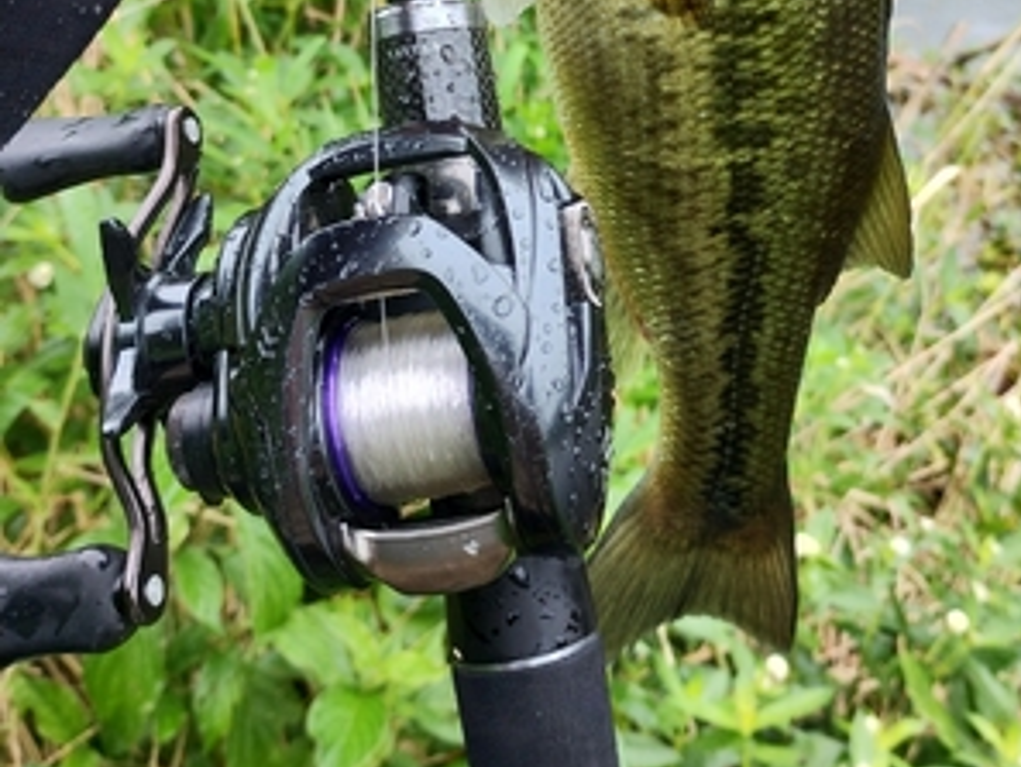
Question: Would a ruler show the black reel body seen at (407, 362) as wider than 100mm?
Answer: No

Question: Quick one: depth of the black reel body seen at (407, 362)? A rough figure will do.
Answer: The depth is 0.41m.

